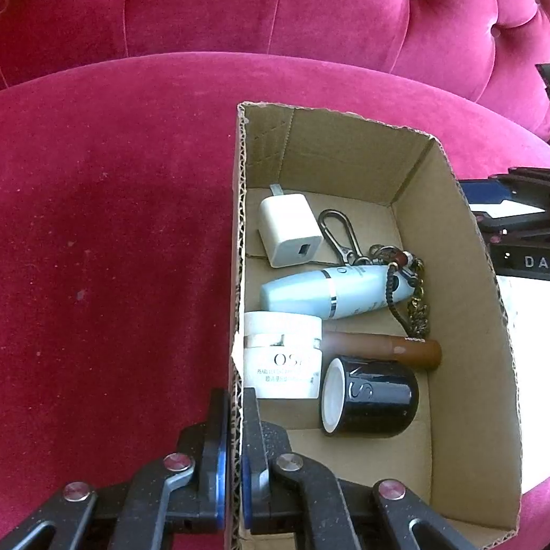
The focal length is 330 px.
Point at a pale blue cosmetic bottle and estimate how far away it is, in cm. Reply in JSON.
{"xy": [323, 292], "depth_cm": 15.0}
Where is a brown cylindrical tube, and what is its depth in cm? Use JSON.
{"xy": [389, 349], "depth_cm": 14.6}
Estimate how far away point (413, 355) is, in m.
0.146
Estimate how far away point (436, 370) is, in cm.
15.0
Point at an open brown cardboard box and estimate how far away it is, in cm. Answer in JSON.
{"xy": [469, 286], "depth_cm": 12.6}
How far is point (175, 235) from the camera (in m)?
0.185
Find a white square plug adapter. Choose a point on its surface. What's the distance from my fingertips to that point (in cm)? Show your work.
Where the fingertips would meet: at (230, 397), depth ≈ 13.1 cm
White square plug adapter: at (288, 230), depth ≈ 15.6 cm
Ahead = object depth − fingertip depth = 15.6 − 13.1 = 2.5 cm
Right of the fingertips ≈ 2.9 cm
Down from the fingertips ≈ -7.5 cm
Total distance = √(ahead² + right² + down²) = √(2.5² + 2.9² + (-7.5)²) = 8.4 cm
